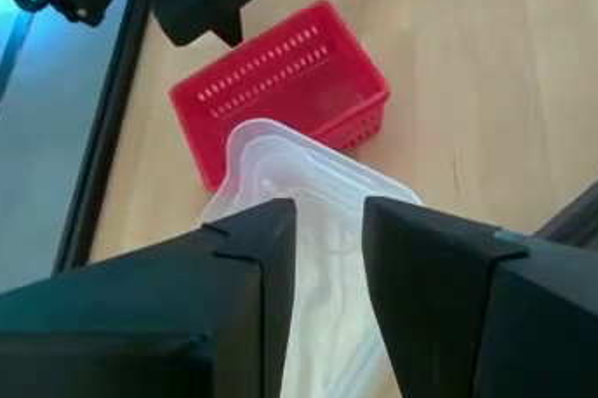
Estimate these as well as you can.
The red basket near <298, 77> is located 40.7 centimetres from the end effector's fingertips.
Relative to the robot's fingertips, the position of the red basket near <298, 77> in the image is higher.
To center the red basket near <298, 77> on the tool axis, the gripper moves 0.7 centimetres to the right and 7.2 centimetres down.
